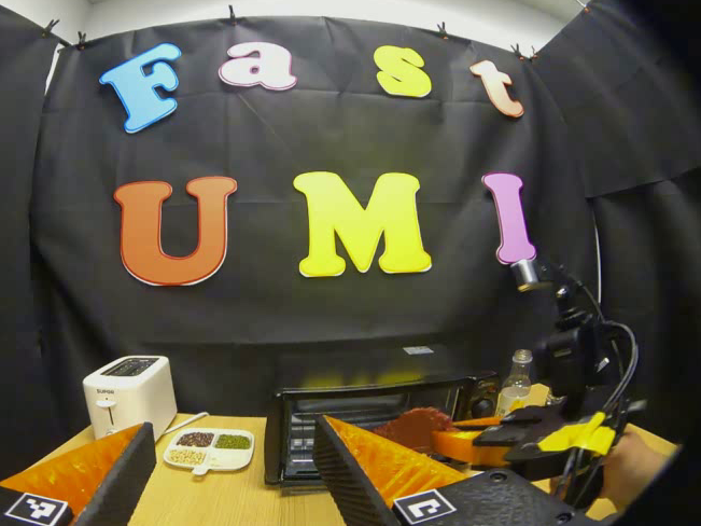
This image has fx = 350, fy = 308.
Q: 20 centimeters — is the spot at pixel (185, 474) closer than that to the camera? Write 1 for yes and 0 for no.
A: 0
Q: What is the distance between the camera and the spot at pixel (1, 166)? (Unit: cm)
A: 45.1 centimeters.
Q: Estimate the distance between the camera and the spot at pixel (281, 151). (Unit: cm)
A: 81.3 centimeters.
